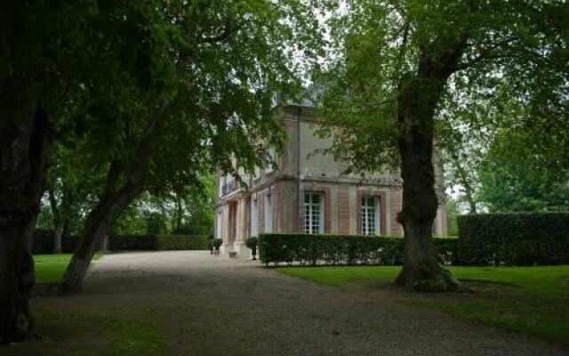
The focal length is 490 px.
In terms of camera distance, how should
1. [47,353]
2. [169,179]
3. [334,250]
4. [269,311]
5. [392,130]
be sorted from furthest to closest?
[334,250], [169,179], [392,130], [269,311], [47,353]

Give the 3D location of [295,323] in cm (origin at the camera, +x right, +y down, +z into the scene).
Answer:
(16, 211, 719)

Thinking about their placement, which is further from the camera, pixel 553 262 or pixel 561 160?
pixel 553 262

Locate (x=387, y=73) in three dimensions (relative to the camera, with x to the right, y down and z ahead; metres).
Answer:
(2.62, -2.67, 12.62)

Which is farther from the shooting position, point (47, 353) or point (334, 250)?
point (334, 250)

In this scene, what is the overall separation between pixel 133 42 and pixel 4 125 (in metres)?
2.71

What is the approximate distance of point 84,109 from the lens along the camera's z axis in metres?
6.52

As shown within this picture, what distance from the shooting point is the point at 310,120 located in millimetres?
25672

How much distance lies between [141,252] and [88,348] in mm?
39681

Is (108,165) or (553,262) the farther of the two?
(553,262)

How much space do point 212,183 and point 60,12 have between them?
52159 millimetres

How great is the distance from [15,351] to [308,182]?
20173 millimetres

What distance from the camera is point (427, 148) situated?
489 inches

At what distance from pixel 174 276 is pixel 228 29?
7.92m

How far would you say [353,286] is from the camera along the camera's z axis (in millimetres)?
12422

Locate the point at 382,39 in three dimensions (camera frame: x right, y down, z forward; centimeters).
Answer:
(237, -333, 1193)

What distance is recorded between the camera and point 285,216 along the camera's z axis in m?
24.6

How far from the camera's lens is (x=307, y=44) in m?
12.3

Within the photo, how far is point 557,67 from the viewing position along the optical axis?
29.7 ft

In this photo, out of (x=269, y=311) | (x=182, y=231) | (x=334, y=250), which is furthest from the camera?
(x=182, y=231)

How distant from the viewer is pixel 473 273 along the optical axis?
16.2m

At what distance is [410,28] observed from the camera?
39.3 feet

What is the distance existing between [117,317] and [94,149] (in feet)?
8.47
